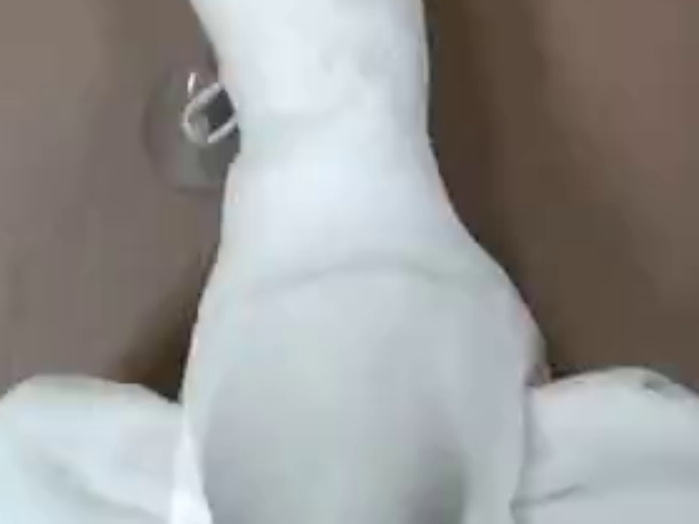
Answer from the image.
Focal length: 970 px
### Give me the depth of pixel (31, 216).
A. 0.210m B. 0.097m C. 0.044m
A

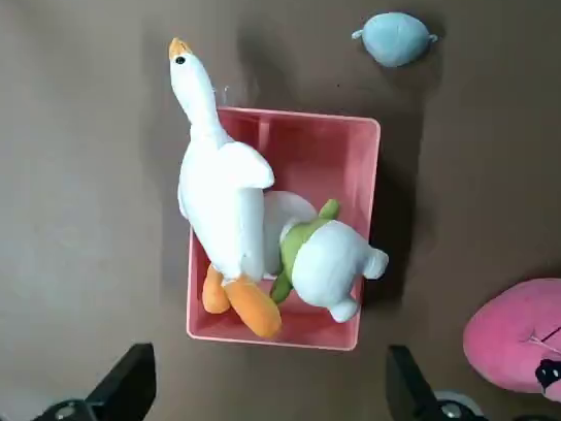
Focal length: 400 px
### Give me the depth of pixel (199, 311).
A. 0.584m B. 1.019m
A

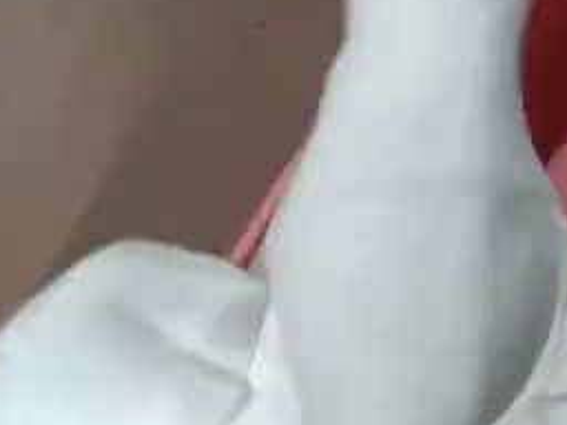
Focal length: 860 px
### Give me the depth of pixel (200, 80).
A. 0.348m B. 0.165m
A

